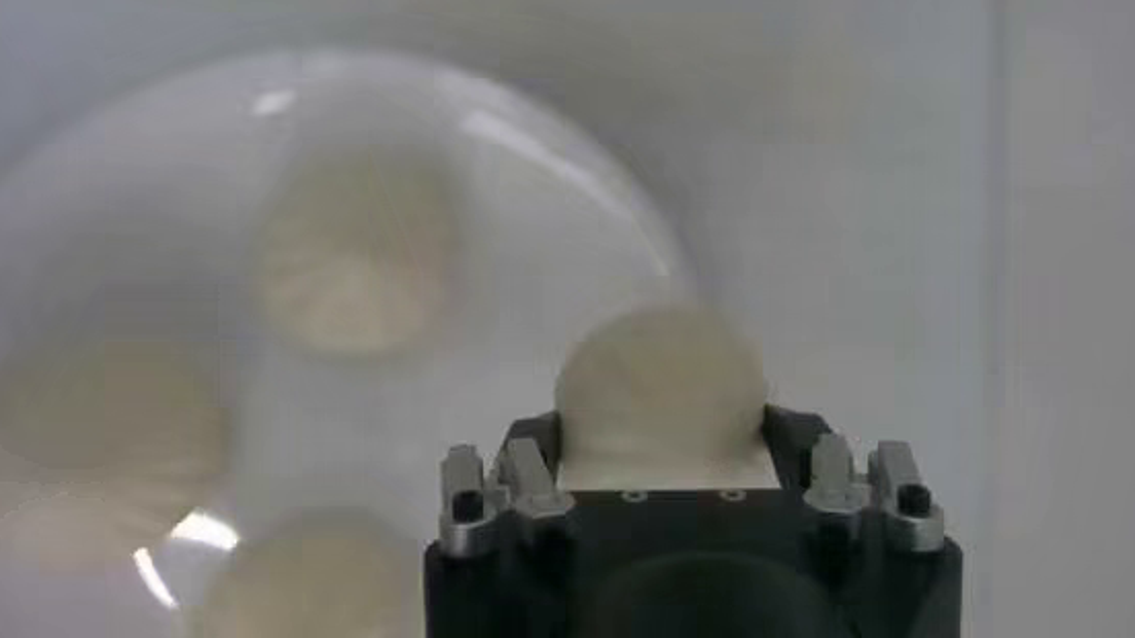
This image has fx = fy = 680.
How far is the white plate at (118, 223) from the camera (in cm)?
27.5
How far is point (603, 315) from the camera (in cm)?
32.5
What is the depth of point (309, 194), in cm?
28.5
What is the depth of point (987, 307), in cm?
42.7
